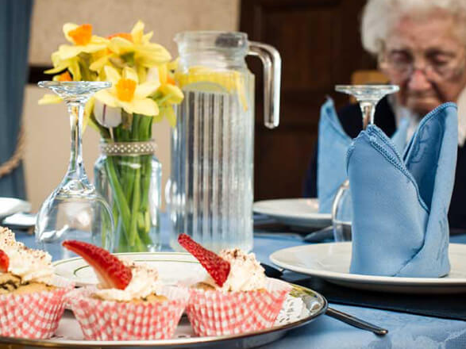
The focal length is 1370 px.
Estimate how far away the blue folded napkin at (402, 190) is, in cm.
138.7
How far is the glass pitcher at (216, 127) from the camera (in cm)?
160.6
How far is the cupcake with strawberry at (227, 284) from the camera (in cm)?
116.3
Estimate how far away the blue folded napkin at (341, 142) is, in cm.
192.9
